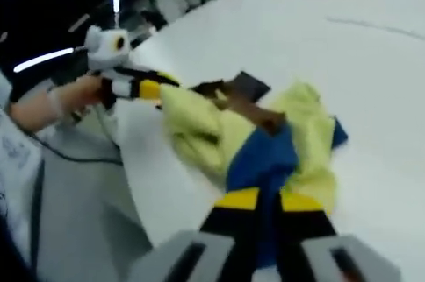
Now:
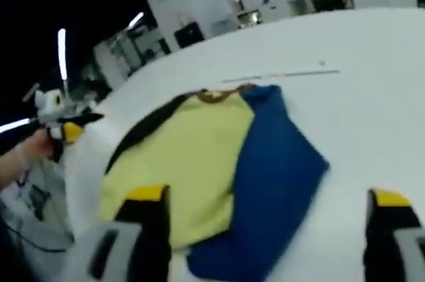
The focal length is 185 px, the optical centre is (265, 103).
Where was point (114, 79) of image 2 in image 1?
[171, 13]
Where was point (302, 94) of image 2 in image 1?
[408, 47]
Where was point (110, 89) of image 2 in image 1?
[165, 22]
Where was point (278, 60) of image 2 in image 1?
[379, 16]
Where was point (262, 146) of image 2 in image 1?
moved
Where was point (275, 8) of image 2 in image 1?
out of view
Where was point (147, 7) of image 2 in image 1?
out of view
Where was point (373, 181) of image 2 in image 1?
out of view
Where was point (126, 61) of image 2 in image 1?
out of view
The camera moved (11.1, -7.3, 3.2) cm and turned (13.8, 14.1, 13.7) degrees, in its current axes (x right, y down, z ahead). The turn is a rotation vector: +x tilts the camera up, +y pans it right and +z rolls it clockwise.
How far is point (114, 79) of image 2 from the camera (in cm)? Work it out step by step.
In image 1: (171, 13)
Lens distortion: too large to triangulate
Depth ≈ 442.3 cm
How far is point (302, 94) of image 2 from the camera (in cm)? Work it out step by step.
In image 1: (408, 47)
Lens distortion: too large to triangulate
Depth ≈ 31.6 cm
